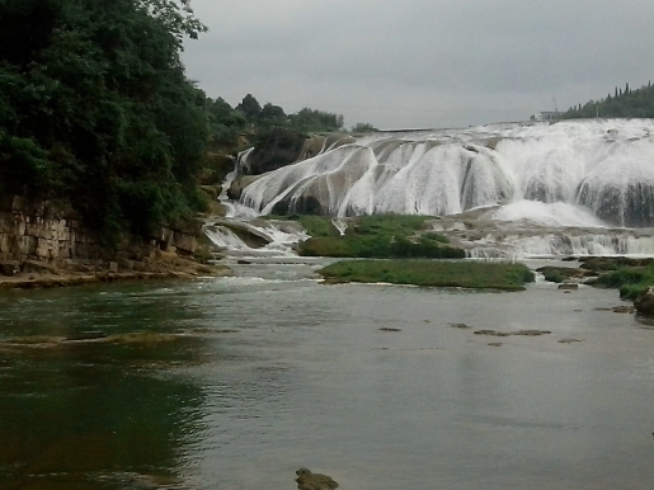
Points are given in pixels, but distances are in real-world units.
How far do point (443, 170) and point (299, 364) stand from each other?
3173 centimetres

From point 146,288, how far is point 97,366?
1244cm

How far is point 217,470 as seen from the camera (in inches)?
284

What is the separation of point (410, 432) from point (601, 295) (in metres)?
16.1

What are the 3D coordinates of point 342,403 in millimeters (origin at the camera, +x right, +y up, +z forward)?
(151, -1747, 10082)

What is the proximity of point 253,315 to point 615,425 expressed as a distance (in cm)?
969

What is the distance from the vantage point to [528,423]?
9.41m

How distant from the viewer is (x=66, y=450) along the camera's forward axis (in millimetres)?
7482

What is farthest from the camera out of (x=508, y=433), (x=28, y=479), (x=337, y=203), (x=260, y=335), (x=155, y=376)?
(x=337, y=203)

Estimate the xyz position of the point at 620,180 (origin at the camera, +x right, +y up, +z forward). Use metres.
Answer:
(12.60, 2.83, 40.23)

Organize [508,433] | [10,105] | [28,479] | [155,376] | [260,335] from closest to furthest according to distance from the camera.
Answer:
[28,479], [508,433], [155,376], [260,335], [10,105]

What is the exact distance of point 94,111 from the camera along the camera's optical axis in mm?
26236

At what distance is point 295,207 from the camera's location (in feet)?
136

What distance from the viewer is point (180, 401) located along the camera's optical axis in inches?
380

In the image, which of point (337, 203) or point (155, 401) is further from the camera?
point (337, 203)

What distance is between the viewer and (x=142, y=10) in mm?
30088

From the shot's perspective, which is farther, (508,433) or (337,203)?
(337,203)

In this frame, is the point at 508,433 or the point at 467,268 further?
the point at 467,268

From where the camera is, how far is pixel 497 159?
143ft

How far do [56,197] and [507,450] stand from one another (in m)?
20.2

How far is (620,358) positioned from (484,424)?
5.15 metres

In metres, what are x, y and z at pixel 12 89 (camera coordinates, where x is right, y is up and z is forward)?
(-9.20, 4.55, 25.21)

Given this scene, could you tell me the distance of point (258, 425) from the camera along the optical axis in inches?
346
